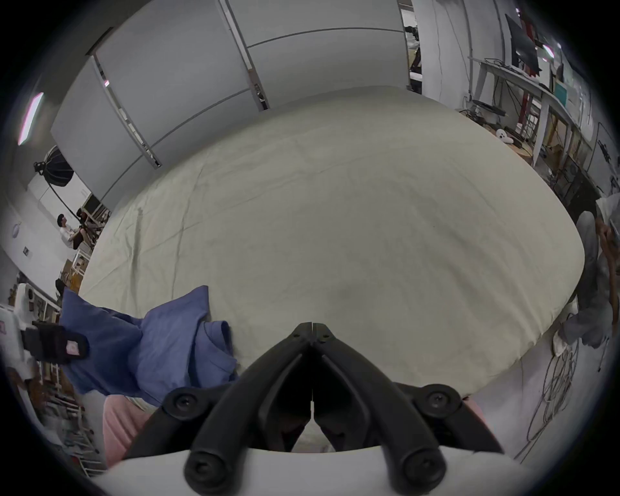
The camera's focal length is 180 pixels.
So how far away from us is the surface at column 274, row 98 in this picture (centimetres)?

100.2 centimetres

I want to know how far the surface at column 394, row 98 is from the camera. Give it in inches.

20.8 inches

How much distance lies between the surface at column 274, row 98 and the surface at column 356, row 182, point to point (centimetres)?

123.0 centimetres

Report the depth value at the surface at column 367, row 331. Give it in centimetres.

17.0 centimetres

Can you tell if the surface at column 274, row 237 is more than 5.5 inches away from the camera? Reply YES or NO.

YES

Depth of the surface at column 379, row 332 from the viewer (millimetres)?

166 millimetres

